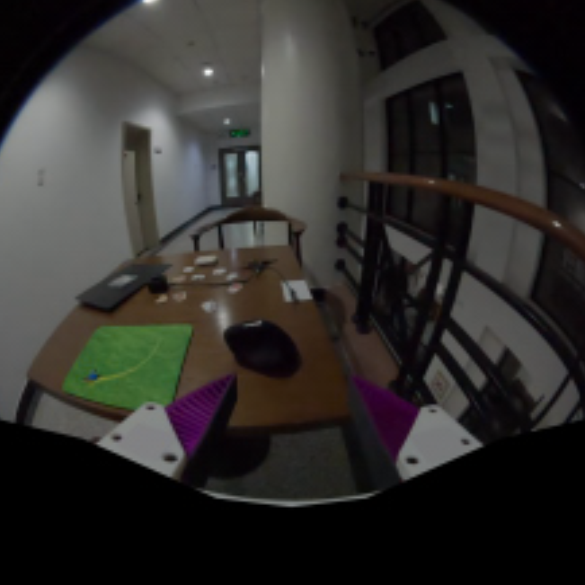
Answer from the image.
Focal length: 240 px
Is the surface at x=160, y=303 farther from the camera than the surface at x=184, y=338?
Yes
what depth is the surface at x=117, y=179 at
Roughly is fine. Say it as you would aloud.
One hundred ninety-seven centimetres
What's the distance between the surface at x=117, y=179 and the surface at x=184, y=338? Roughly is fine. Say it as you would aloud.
Two hundred eighty-seven centimetres
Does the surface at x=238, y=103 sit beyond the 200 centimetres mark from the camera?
Yes
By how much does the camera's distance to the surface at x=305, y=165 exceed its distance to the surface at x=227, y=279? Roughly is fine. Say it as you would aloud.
Eighty-three centimetres
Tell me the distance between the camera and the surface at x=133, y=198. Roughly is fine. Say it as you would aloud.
Two hundred eighty centimetres
